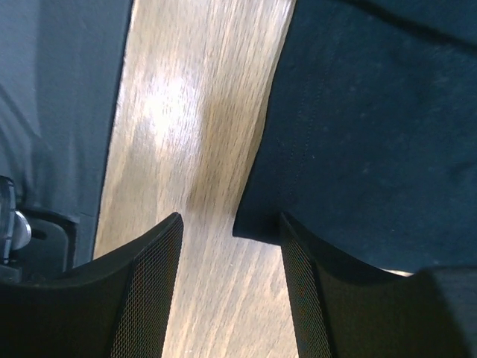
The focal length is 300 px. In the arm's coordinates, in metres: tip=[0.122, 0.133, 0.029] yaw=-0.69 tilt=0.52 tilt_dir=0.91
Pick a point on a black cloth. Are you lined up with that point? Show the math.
Black cloth: at (367, 156)
Where the gripper would land: (230, 209)
Offset right in the picture ≈ 0.068 m
Offset up in the picture ≈ 0.030 m
Picture right, in the arm's axes = (cos(yaw), sin(yaw)) = (cos(-0.69), sin(-0.69)) = (0.771, -0.637)
Picture up, in the arm's axes = (-sin(yaw), cos(yaw)) = (0.637, 0.771)
Move = offset right * picture right + offset up * picture up = 0.068 * (0.771, -0.637) + 0.030 * (0.637, 0.771) = (0.072, -0.020) m
New position = tip + move = (0.122, 0.133) + (0.072, -0.020) = (0.194, 0.113) m
Distance to move = sqrt(0.072^2 + (-0.020)^2) = 0.075 m
Lined up (within 0.02 m)? 0.075 >= 0.02, so no
